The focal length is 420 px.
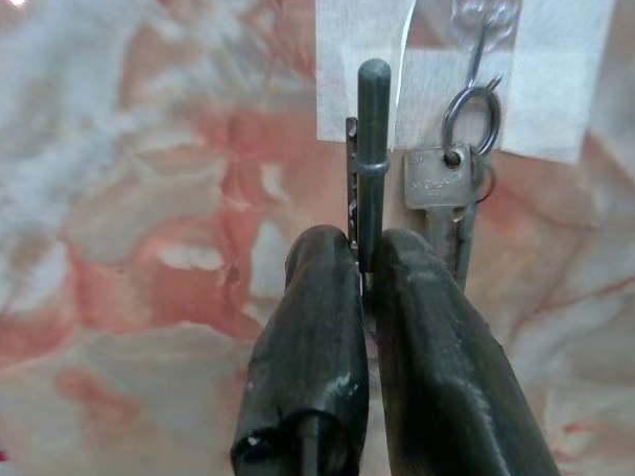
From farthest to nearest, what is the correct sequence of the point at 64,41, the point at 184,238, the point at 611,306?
the point at 611,306, the point at 184,238, the point at 64,41

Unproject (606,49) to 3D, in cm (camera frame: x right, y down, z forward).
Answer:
(10.3, -6.7, 14.6)

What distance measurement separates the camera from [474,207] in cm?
16.3

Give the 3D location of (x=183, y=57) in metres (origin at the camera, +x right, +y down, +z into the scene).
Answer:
(-0.042, -0.057, 0.133)

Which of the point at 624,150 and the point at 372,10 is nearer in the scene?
the point at 372,10

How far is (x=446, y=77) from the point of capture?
0.143 meters

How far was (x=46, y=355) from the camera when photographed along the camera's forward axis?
172mm

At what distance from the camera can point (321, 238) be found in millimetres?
87

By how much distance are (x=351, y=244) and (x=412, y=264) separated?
0.84 inches

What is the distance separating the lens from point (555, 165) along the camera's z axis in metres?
0.163

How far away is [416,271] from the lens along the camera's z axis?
0.238ft

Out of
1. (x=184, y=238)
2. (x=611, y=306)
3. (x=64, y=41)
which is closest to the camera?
(x=64, y=41)

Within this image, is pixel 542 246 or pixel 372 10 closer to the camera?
pixel 372 10

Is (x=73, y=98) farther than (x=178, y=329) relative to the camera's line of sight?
No

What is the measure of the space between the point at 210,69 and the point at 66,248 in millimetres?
84

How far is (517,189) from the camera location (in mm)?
164

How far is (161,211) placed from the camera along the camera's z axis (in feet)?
0.502

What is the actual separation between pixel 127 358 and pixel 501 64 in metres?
0.185

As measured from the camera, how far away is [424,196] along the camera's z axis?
0.525 ft

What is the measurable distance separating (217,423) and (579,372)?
0.190 metres

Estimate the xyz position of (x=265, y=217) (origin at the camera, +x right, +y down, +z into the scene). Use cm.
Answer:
(-1.9, -0.8, 15.9)

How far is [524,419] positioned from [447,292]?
2.1cm

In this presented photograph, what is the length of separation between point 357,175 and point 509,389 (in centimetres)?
4.6
